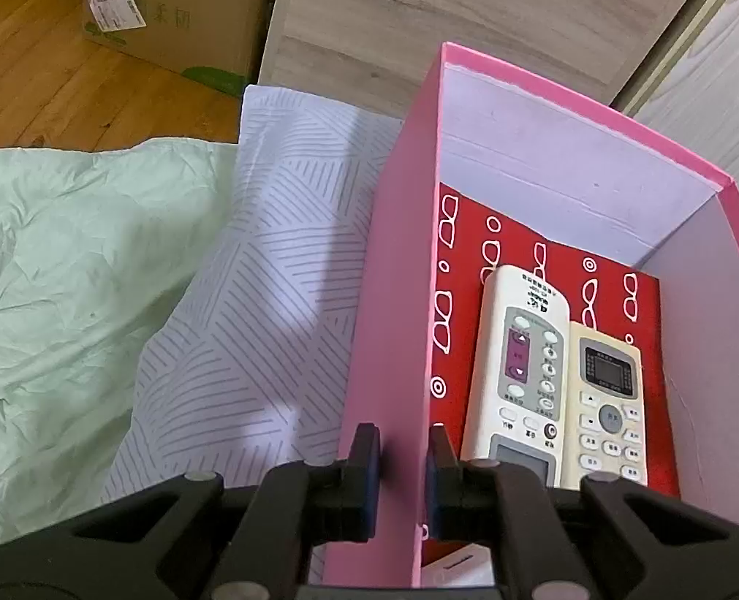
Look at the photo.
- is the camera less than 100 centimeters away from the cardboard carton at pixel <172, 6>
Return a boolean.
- true
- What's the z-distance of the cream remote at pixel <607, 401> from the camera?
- I'd estimate 26.7 centimeters.
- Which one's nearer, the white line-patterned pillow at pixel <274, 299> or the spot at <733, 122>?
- Should be the white line-patterned pillow at pixel <274, 299>.
